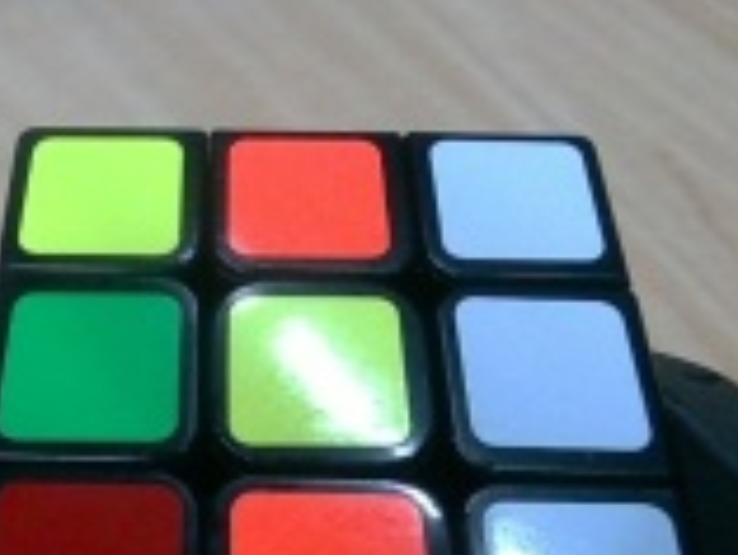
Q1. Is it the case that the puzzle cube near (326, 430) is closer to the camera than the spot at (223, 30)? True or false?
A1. True.

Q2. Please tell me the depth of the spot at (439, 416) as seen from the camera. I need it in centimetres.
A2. 8.3 centimetres.

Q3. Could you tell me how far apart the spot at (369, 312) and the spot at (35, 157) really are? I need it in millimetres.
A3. 35 millimetres.

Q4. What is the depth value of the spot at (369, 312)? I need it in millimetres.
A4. 88 millimetres.

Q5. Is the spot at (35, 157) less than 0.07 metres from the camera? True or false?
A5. False.

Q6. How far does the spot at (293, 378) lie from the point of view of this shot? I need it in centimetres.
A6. 8.3 centimetres.

